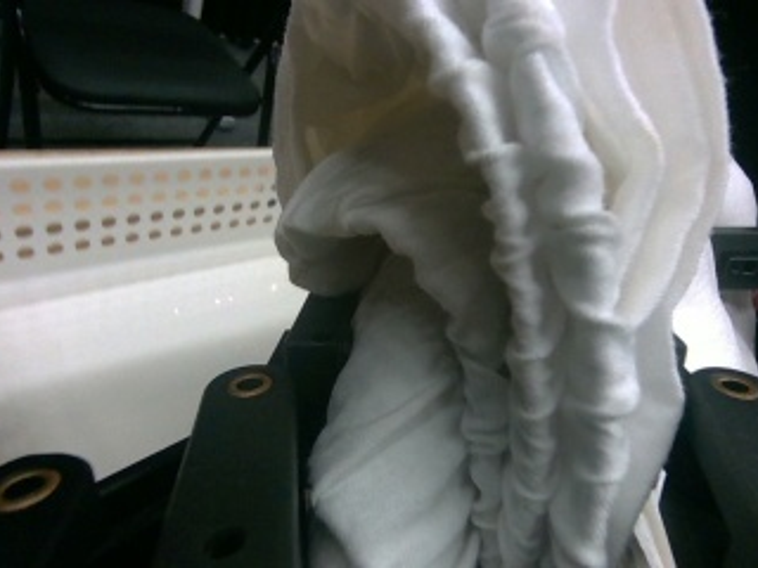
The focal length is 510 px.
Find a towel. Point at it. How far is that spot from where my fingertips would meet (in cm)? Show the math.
Where the fingertips would meet: pixel (461, 313), depth ≈ 11.2 cm
Towel: pixel (503, 159), depth ≈ 5.7 cm
Forward = object depth - fingertip depth = 5.7 - 11.2 = -5.5 cm
Right of the fingertips ≈ -0.1 cm
Down from the fingertips ≈ -2.0 cm
Straight-line distance = sqrt(forward^2 + right^2 + down^2) = sqrt((-5.5)^2 + (-0.1)^2 + (-2.0)^2) = 5.9 cm
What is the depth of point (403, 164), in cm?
7.3
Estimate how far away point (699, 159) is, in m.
0.06
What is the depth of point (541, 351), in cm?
6.0
